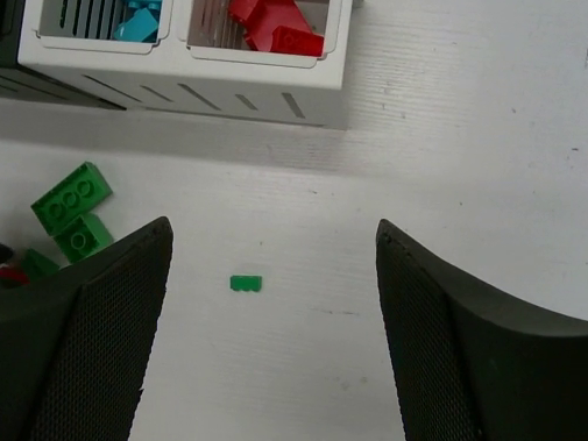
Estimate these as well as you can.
1. What is the remaining forward travel for the fingers to reach the red lego @ (269, 9)? Report lengths in centimeters.
21.0
2. On which side, left or right, of the fingers is the small green brick @ (83, 190)?
left
3. Must the jaws be moved left so they line up with the red lego @ (269, 9)? Reply YES or NO.
YES
4. The distance from the gripper fingertips to the green lego @ (248, 283) is what? Report lengths in centimeters.
22.4
